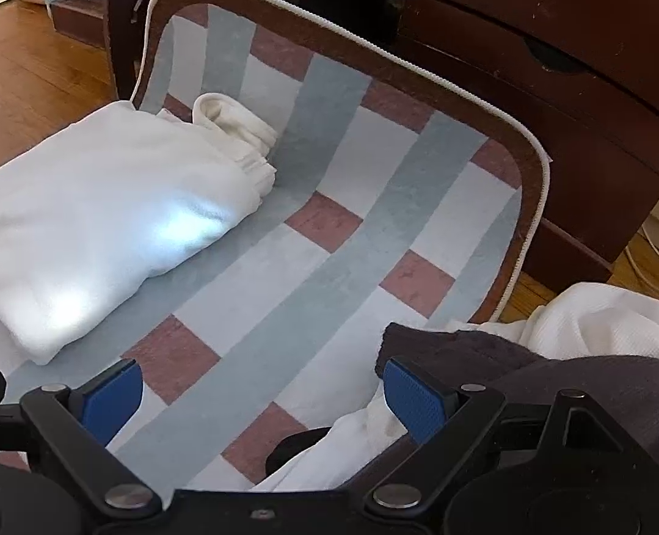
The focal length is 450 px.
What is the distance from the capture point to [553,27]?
1.187 ft

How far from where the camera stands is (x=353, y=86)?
1.386ft

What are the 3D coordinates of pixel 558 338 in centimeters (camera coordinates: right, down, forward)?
(16.6, 5.0, 29.6)

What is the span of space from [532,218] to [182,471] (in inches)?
16.44

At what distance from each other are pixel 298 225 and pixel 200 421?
0.240m

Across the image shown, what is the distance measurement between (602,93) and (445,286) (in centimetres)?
26.3

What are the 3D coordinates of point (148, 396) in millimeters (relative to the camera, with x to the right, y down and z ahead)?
(-156, 114, 364)

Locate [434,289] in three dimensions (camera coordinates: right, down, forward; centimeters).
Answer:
(11.0, 2.3, 46.7)

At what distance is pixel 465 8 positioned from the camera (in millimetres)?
402

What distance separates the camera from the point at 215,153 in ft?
1.468

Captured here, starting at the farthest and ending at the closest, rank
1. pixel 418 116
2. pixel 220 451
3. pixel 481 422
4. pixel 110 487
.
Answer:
pixel 418 116 → pixel 220 451 → pixel 481 422 → pixel 110 487

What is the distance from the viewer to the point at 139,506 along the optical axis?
5.2 cm

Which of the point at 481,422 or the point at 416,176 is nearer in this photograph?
the point at 481,422

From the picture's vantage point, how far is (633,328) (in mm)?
279

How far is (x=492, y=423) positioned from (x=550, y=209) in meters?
0.471

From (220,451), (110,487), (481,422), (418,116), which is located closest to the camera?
(110,487)

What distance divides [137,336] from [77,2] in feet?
2.720

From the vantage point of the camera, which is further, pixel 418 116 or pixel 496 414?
pixel 418 116

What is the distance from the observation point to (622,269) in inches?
23.61

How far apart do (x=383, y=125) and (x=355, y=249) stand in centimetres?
13.4

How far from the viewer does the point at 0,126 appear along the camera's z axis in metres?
0.580

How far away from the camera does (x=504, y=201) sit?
1.491 ft
